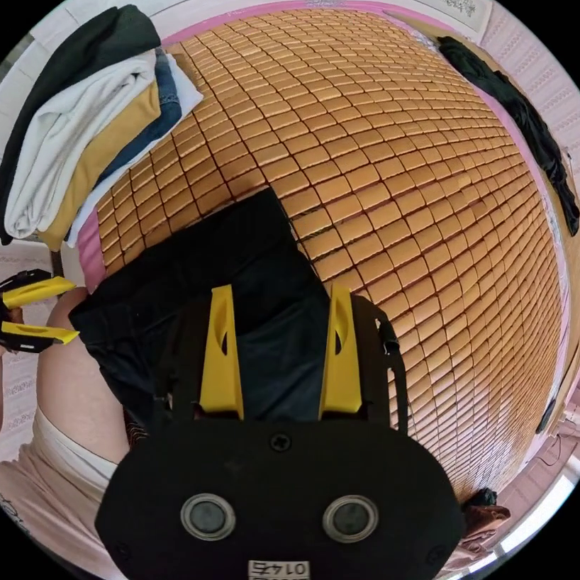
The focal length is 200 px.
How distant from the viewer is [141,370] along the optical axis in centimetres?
18.0

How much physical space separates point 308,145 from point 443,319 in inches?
10.24

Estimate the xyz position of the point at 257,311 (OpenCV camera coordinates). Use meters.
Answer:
(-0.030, 0.020, 0.179)

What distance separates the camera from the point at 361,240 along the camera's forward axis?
7.67 inches

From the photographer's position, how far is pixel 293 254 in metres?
0.177

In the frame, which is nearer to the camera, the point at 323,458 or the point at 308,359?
the point at 323,458

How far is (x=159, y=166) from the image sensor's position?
0.191 metres

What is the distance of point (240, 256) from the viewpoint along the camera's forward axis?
0.582ft

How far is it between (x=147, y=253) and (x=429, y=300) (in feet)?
1.069

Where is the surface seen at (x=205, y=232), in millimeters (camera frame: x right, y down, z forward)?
(-84, -57, 182)

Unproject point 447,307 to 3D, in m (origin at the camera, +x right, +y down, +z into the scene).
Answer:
(0.192, 0.022, 0.198)

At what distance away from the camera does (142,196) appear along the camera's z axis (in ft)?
0.632

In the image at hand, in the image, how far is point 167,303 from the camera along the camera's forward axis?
18.2 cm

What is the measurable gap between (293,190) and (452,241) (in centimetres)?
20.1

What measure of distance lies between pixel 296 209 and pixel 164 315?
0.176 m

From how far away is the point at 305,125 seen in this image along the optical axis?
0.628 ft

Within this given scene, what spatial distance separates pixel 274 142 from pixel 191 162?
103 millimetres

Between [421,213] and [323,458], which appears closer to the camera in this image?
[323,458]

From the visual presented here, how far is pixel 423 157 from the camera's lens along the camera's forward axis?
0.188 meters

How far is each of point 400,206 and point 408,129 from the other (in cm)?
12.8
